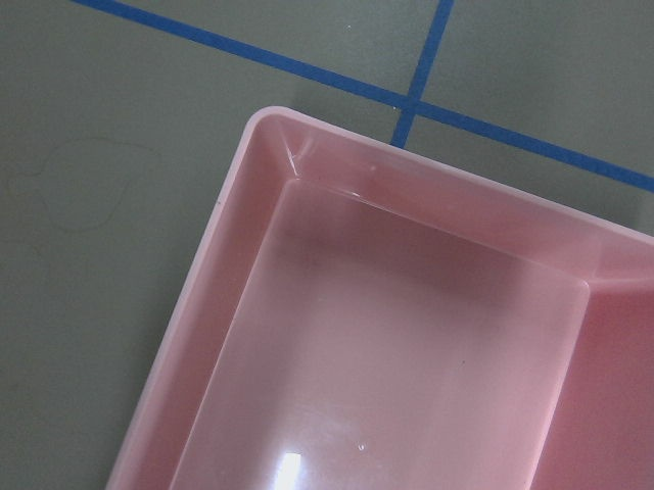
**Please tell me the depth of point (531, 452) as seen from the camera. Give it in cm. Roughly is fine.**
~31 centimeters

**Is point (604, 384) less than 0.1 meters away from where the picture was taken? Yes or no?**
no

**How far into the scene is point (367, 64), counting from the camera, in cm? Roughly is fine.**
~34 centimeters

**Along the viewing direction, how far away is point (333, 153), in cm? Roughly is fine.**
~26 centimeters

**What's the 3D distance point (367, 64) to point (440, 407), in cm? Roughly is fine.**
~24 centimeters

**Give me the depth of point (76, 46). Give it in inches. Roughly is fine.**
~13 inches

